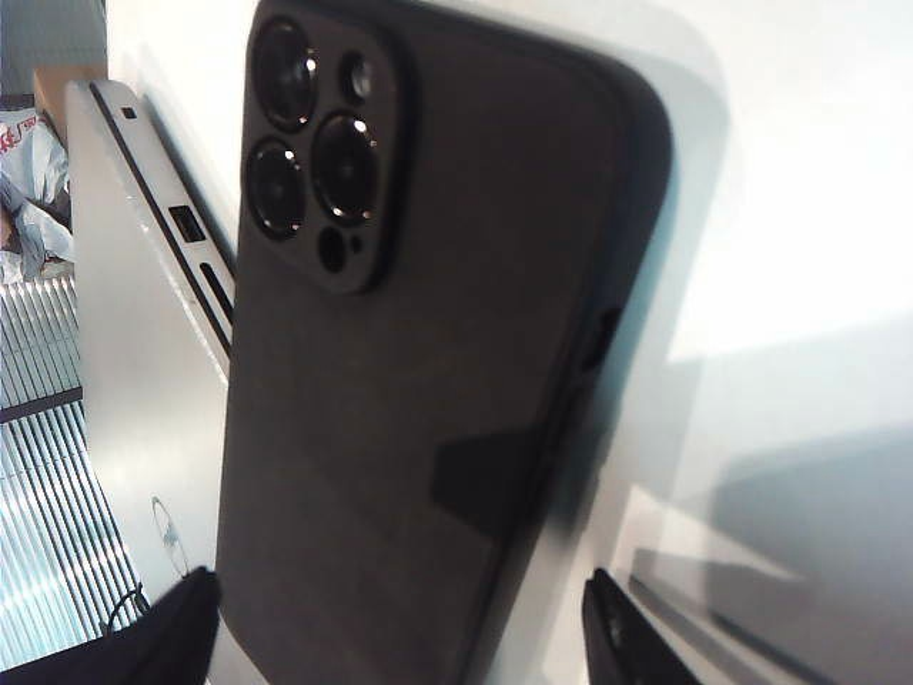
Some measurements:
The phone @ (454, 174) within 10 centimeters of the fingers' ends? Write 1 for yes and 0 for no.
1
